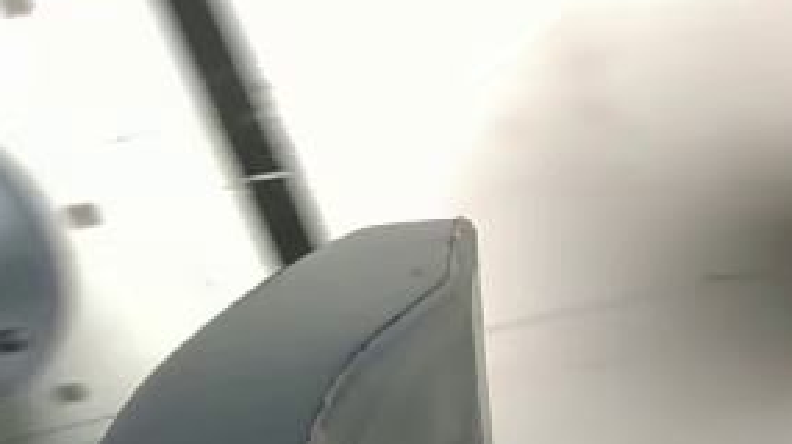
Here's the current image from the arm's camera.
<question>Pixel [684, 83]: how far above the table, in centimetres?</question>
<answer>Its height is 0 centimetres.</answer>
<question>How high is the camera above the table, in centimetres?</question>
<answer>It's 31 centimetres up.</answer>
